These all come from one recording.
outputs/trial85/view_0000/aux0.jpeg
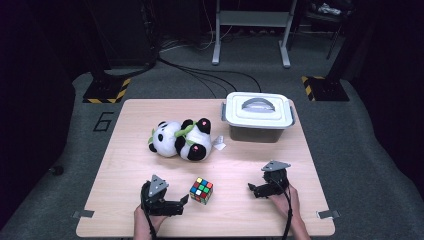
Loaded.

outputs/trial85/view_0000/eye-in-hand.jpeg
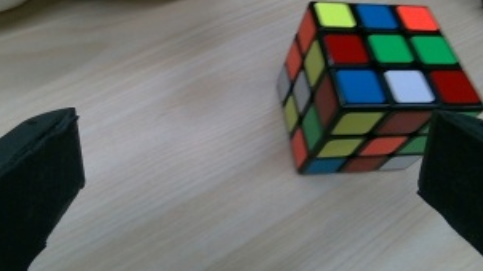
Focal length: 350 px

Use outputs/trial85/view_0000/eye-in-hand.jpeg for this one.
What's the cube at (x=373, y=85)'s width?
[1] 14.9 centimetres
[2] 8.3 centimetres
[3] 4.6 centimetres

[2] 8.3 centimetres

